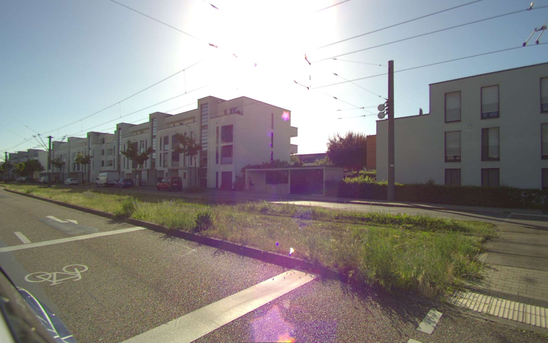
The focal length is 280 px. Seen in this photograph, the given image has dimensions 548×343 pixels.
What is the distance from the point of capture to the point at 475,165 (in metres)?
20.5

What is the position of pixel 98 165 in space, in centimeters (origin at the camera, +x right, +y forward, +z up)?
(-4393, 7288, 115)

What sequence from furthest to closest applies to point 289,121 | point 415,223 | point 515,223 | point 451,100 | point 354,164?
point 289,121, point 354,164, point 451,100, point 515,223, point 415,223

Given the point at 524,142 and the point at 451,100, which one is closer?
the point at 524,142

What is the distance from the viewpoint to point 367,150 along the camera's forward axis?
2727 centimetres

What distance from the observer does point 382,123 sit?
82.4 ft

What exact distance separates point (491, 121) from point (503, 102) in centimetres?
134

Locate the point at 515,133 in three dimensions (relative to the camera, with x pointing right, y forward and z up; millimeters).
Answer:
(16527, 19181, 2438)

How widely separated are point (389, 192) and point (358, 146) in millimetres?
10505

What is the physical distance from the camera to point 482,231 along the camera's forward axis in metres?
7.64

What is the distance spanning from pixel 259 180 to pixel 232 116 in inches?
395

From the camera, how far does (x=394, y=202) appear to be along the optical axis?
19.3 m

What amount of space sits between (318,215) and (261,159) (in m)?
31.2

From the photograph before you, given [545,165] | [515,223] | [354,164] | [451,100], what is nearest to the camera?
[515,223]

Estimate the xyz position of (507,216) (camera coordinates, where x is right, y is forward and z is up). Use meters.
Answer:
(10.71, 12.81, -2.00)

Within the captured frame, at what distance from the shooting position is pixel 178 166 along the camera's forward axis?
4664cm

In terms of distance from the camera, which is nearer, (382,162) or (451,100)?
(451,100)

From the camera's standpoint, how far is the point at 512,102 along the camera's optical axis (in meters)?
19.3

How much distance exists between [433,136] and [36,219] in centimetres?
2482

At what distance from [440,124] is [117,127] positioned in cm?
6286

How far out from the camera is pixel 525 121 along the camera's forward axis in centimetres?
1886

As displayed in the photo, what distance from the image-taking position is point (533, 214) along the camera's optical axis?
13.8 metres

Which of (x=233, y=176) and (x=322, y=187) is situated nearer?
(x=322, y=187)
